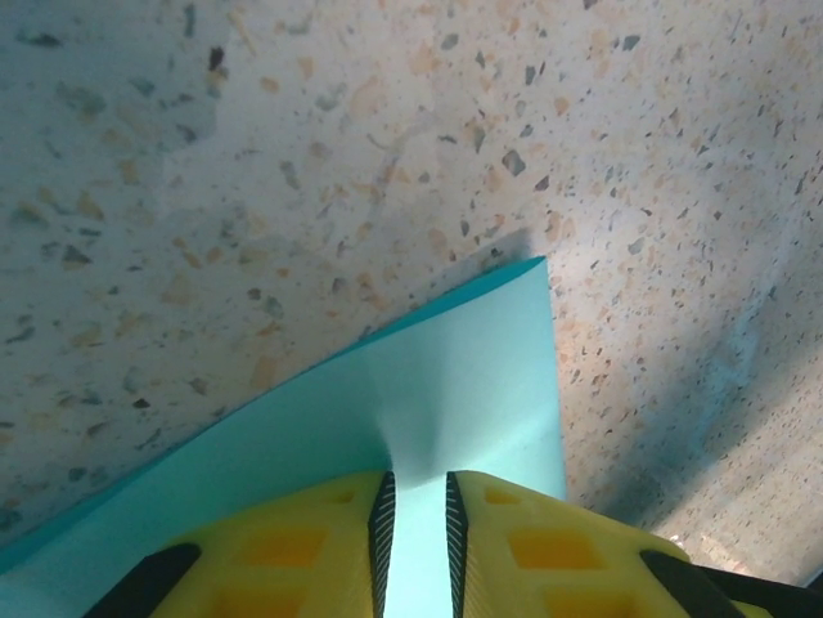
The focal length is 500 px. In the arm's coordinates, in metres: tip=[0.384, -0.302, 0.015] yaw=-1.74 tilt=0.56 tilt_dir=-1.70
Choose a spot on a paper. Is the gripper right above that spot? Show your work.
Paper: pixel (450, 389)
Where the gripper would land: (408, 481)
Error right in the image ~ 0.009 m
Error up in the image ~ 0.019 m
Image right, in the arm's axes = (cos(yaw), sin(yaw)) = (cos(-1.74), sin(-1.74)) = (-0.168, -0.986)
Image up, in the arm's axes = (-sin(yaw), cos(yaw)) = (0.986, -0.168)
Move = error right * image right + error up * image up = 0.009 * (-0.168, -0.986) + 0.019 * (0.986, -0.168) = (0.017, -0.012) m
Goal = tip + move = (0.384, -0.302) + (0.017, -0.012) = (0.401, -0.314) m
Distance to move = sqrt(0.017**2 + (-0.012)**2) = 0.021 m
Lined up (within 0.02 m)? 0.021 >= 0.02, so no
